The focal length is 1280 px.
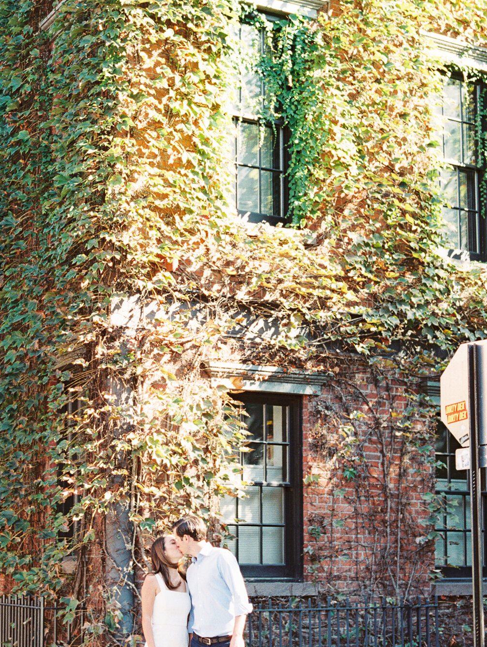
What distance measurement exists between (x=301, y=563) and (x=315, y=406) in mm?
1642

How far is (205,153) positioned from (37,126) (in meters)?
2.12

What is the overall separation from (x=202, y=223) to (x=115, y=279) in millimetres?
1100

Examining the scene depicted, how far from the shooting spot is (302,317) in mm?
13782

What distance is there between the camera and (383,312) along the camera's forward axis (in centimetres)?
1445

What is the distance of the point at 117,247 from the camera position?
41.2 ft

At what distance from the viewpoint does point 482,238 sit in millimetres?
16118

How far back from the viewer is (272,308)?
13.6 m

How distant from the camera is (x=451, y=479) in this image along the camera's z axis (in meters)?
15.2

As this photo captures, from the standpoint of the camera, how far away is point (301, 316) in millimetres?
13780

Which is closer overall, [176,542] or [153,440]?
[176,542]

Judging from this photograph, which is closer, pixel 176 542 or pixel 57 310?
pixel 176 542

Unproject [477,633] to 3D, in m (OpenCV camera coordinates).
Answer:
(1.67, 2.21, 9.53)

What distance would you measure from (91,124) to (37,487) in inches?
149

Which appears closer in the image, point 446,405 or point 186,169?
point 446,405

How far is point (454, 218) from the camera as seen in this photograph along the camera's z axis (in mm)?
15917

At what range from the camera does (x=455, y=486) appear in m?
15.3

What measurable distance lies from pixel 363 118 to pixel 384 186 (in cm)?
82

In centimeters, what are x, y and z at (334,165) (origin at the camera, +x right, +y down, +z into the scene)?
(102, -177, 1432)

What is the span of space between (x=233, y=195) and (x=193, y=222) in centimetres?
116

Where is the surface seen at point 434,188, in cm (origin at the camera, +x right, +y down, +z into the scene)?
(224, -158, 1510)
